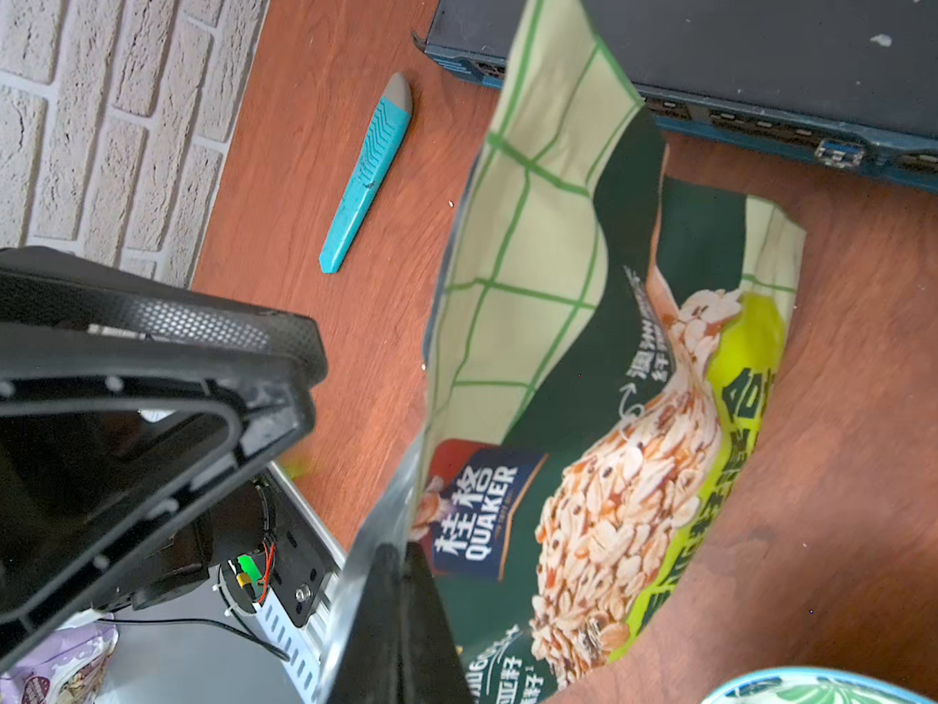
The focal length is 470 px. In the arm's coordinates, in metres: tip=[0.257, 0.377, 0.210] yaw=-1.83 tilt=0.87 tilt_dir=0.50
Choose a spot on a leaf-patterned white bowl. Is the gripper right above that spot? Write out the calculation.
Leaf-patterned white bowl: pixel (783, 697)
Going straight down, the gripper lands at: (466, 542)
Offset right in the image ~ 0.052 m
Offset up in the image ~ -0.084 m
Image right, in the arm's axes = (cos(yaw), sin(yaw)) = (cos(-1.83), sin(-1.83)) = (-0.256, -0.967)
Image up, in the arm's axes = (-sin(yaw), cos(yaw)) = (0.967, -0.256)
Move = offset right * image right + offset up * image up = 0.052 * (-0.256, -0.967) + (-0.084) * (0.967, -0.256) = (-0.095, -0.029) m
Goal = tip + move = (0.257, 0.377) + (-0.095, -0.029) = (0.162, 0.348) m
Length of the move = sqrt((-0.095)**2 + (-0.029)**2) = 0.099 m
Lined up (within 0.02 m)? 0.099 >= 0.02, so no
